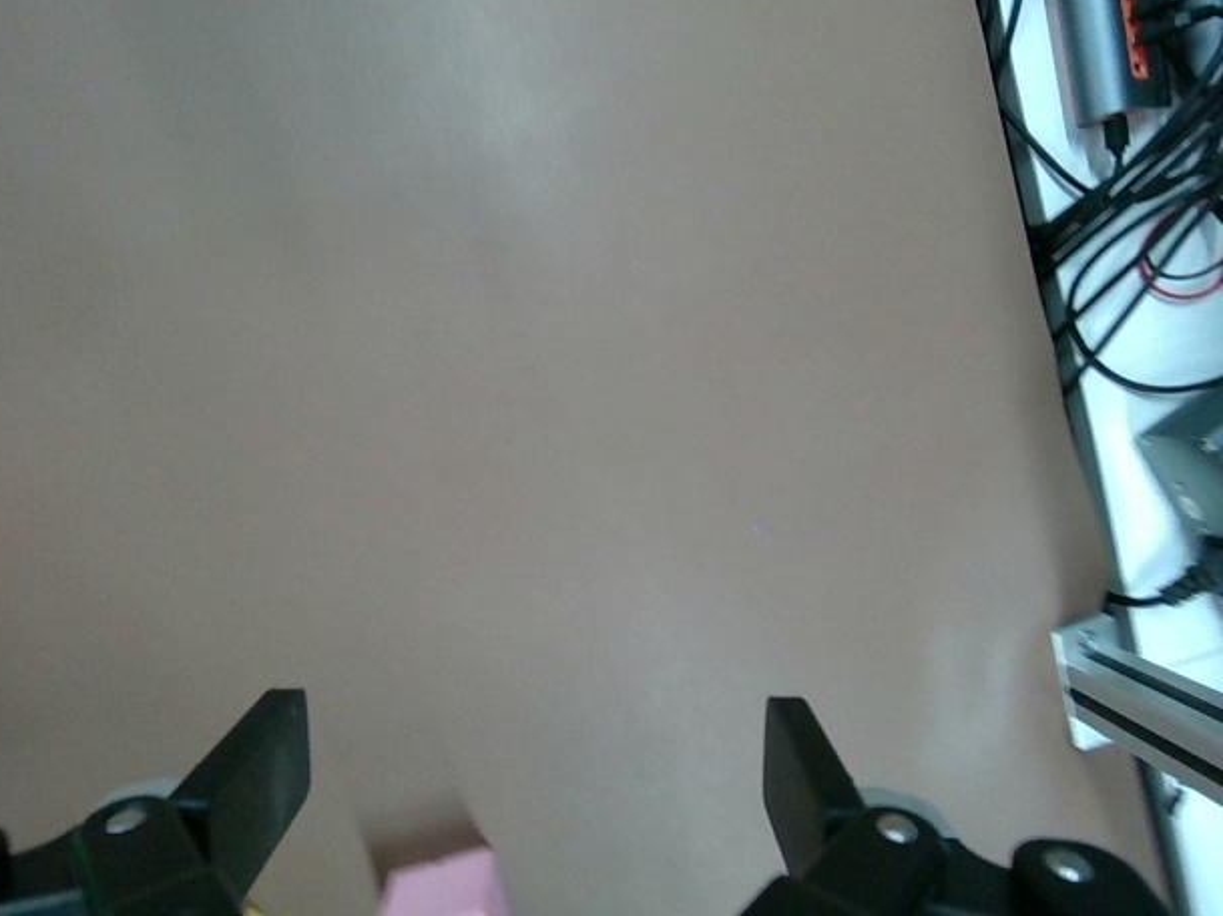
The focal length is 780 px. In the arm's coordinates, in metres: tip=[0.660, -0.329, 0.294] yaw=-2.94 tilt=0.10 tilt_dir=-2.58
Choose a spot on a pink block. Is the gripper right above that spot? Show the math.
Pink block: at (456, 884)
Going straight down, the gripper lands at: (523, 521)
Error right in the picture ~ -0.045 m
Error up in the picture ~ -0.215 m
Picture right, in the arm's axes = (cos(yaw), sin(yaw)) = (cos(-2.94), sin(-2.94)) = (-0.980, -0.200)
Picture up, in the arm's axes = (-sin(yaw), cos(yaw)) = (0.200, -0.980)
Move = error right * picture right + error up * picture up = -0.045 * (-0.980, -0.200) + (-0.215) * (0.200, -0.980) = (0.001, 0.220) m
Target = tip + move = (0.660, -0.329) + (0.001, 0.220) = (0.661, -0.109) m
Distance to move = sqrt(0.001**2 + 0.220**2) = 0.220 m
Lined up (within 0.02 m)? 0.220 >= 0.02, so no
